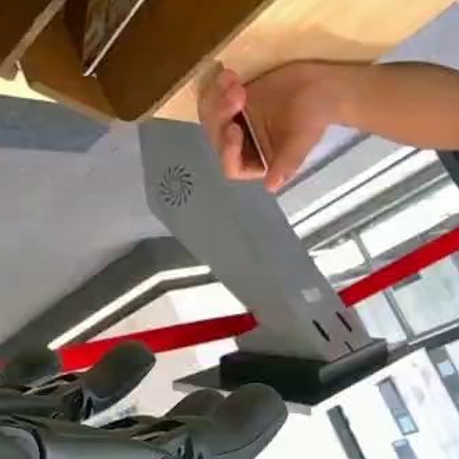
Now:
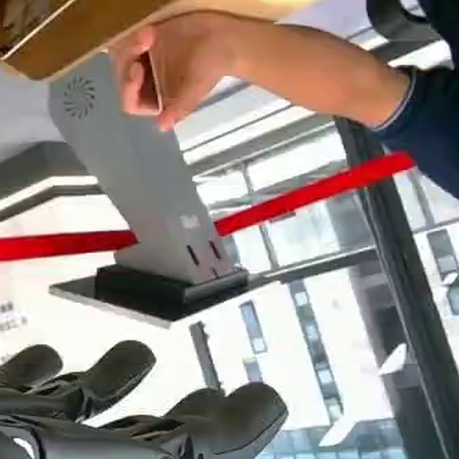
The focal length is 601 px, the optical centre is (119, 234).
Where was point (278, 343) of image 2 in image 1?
[429, 421]
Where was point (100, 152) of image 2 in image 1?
[204, 235]
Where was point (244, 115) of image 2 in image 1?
[349, 180]
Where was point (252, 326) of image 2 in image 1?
[395, 405]
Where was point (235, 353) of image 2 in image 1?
[382, 439]
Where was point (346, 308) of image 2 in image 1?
out of view
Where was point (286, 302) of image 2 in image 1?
[431, 373]
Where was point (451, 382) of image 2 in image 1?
out of view
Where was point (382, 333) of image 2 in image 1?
out of view
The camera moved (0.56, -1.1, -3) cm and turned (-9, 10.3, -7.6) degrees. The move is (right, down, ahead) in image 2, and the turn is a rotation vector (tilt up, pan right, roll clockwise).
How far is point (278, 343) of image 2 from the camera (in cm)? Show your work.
Same point in image 1: (429, 421)
Lens distortion: small
With the camera's turn undone = (429, 421) rotated by (9, -10.3, 7.6) degrees = (276, 341)
Shift in x = 276 - 278 = -2 px, too small to triangulate
Depth by eye: about 380.9 cm
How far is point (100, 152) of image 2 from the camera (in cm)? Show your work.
Same point in image 1: (204, 235)
Lens distortion: small
With the camera's turn undone = (204, 235) rotated by (9, -10.3, 7.6) degrees = (101, 144)
Shift in y = 144 - 152 = -8 px, too small to triangulate
Depth by eye: about 130.8 cm
